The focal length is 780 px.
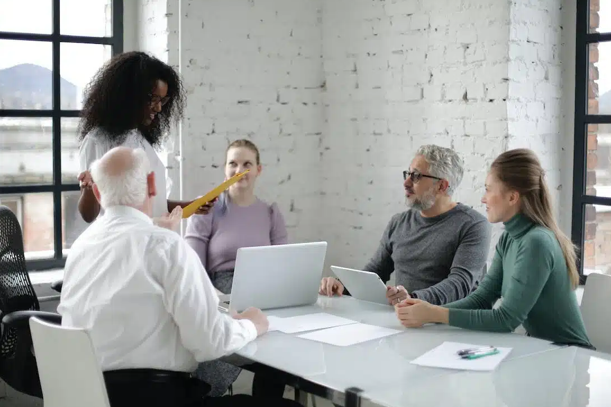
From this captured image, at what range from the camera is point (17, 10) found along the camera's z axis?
375cm

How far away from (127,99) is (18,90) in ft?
3.31

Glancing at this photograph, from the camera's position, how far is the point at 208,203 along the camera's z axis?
10.7 feet

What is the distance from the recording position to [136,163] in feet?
7.08

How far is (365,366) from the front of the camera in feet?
6.86

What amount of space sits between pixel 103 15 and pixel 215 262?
1.43m

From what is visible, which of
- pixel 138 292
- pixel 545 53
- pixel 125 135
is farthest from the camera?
pixel 545 53

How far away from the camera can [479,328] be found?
2.45m

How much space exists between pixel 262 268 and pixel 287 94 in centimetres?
174

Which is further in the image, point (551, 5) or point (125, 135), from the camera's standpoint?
point (551, 5)

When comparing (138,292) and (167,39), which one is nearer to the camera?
(138,292)

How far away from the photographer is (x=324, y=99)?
434cm

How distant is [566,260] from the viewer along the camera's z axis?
8.37 feet

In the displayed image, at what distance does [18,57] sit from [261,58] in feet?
3.94

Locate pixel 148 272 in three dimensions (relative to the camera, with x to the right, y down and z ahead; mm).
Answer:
(-413, 182, 2060)

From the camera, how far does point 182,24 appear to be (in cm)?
385

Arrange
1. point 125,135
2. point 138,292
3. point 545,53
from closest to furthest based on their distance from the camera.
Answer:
point 138,292, point 125,135, point 545,53

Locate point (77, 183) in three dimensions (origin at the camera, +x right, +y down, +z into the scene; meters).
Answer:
(-1.15, -0.10, 3.96)

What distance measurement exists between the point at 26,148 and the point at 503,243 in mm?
2370

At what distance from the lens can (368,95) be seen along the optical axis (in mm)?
4126

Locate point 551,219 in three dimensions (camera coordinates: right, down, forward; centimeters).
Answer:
(82, 5, 261)

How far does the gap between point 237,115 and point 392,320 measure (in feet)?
5.84

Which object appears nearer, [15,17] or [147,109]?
[147,109]
